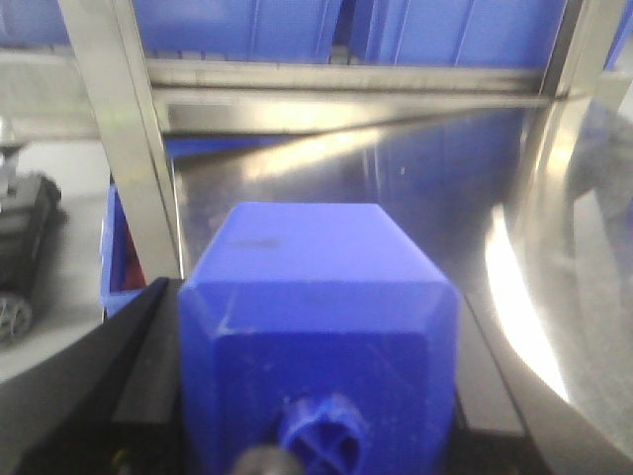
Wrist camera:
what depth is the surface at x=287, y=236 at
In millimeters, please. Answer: Along the camera's viewing axis, the surface at x=287, y=236 is 105 millimetres out.
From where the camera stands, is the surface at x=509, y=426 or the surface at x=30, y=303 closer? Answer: Comparing the surface at x=509, y=426 with the surface at x=30, y=303, the nearer to the camera is the surface at x=509, y=426.
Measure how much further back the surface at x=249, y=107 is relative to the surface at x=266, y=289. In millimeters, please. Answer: The surface at x=249, y=107 is more remote from the camera than the surface at x=266, y=289 by 490 millimetres.
